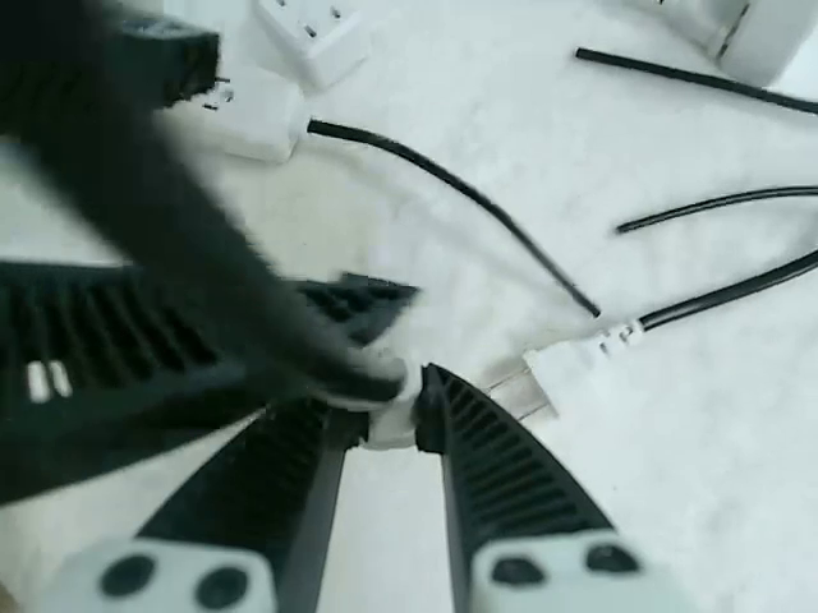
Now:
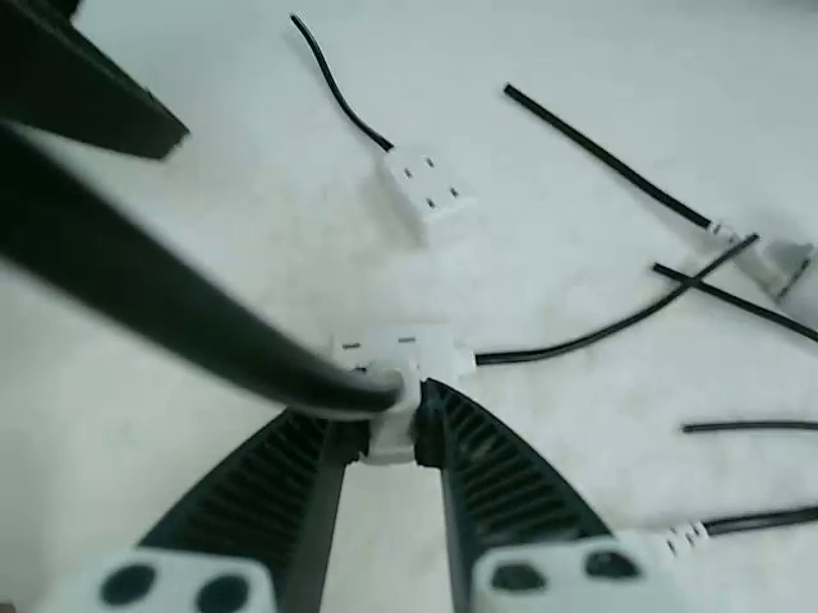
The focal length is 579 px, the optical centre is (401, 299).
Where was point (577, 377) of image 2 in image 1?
[501, 194]
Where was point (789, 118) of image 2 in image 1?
out of view
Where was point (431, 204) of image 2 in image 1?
[312, 34]
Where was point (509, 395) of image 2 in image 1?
[433, 227]
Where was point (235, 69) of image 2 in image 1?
out of view
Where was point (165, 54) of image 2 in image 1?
out of view
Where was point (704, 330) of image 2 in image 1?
[636, 113]
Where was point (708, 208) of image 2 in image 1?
out of view
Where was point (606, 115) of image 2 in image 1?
out of view
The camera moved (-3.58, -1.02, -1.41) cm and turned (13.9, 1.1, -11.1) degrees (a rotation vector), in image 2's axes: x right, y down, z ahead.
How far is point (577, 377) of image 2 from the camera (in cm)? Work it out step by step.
In image 1: (501, 194)
Lens distortion: small
With the camera's turn undone = (501, 194) rotated by (-13.9, -1.1, 11.1) degrees = (493, 355)
Parallax in x = 493 - 577 = -84 px
Pixels from centre = 493 - 401 = 92 px
Depth = (focal length * move right - pixels from centre * move ahead) / parallax = (579 * (-3.58) - 92 * (-1.41)) / (-84) = (-2072.82 - (-129.72)) / (-84) = -1943.1 / (-84) = 23.1 cm
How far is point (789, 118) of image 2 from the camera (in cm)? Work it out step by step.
In image 1: out of view, so can't triangulate
Depth: about 29.8 cm
